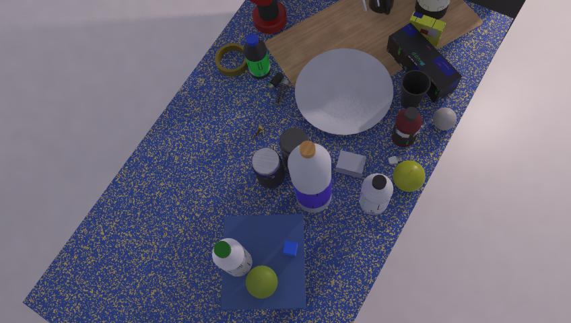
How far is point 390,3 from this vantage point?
1254mm

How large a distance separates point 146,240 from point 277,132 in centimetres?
42.7

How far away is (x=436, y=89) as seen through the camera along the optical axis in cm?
116.6

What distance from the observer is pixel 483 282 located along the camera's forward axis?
1.656 meters

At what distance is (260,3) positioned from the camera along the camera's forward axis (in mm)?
1231

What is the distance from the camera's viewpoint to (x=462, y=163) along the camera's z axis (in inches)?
71.48

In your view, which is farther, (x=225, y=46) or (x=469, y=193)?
(x=469, y=193)

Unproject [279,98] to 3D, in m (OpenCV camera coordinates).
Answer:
(-0.015, -0.167, 1.247)

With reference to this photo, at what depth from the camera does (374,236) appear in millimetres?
1113

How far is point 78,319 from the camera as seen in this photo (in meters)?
1.110

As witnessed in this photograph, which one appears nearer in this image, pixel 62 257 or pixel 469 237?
pixel 62 257

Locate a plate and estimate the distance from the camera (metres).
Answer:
(344, 91), 1.251 metres

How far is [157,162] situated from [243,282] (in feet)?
1.394

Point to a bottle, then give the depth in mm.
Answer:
(311,176), 919 mm

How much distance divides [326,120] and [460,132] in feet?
2.849

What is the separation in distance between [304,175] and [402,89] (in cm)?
39.7

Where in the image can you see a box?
(423, 60)

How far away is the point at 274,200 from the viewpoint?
116.8cm

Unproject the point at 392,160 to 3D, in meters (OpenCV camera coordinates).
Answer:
(0.265, -0.003, 1.168)

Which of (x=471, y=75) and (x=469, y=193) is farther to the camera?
(x=469, y=193)
